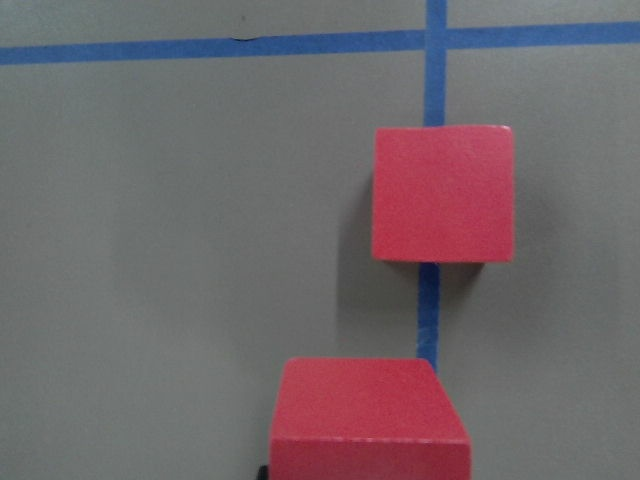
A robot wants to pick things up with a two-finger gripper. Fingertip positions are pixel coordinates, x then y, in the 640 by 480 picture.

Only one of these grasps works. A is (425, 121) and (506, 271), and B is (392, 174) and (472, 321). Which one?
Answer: A

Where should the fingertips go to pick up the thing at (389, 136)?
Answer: [[353, 200], [526, 200]]

